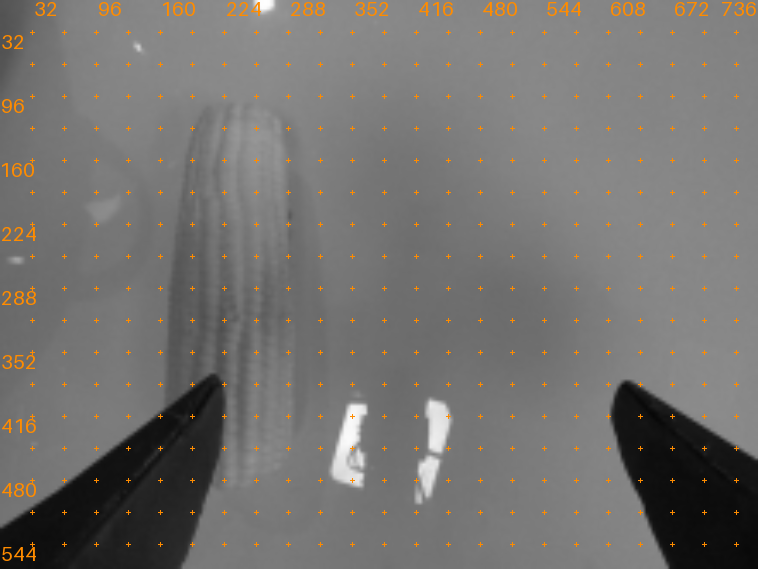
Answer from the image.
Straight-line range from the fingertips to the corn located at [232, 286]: 4.0 inches.
